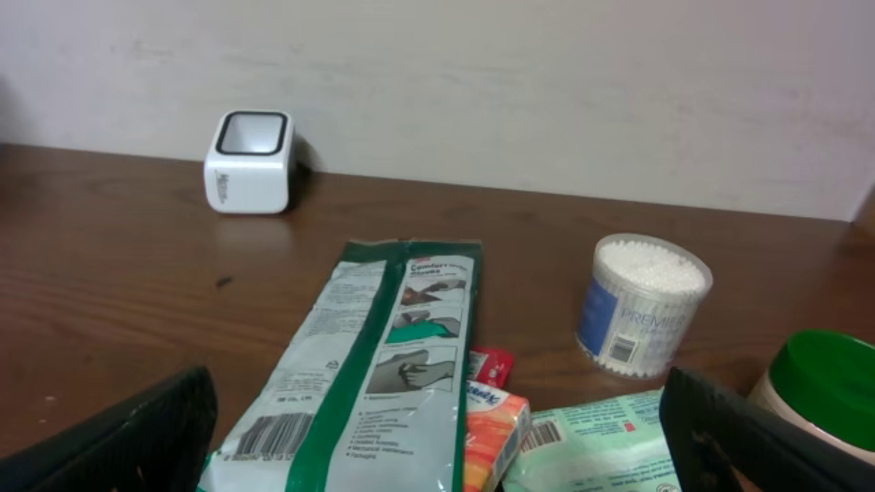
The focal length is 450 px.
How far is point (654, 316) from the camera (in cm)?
29.6
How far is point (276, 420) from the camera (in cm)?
24.1
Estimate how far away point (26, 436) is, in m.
0.256
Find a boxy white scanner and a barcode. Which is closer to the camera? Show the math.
Boxy white scanner: at (250, 157), depth ≈ 47.8 cm
Barcode: at (271, 439), depth ≈ 22.5 cm
Compare the depths: 22.5 < 47.8
Closer to the camera: barcode
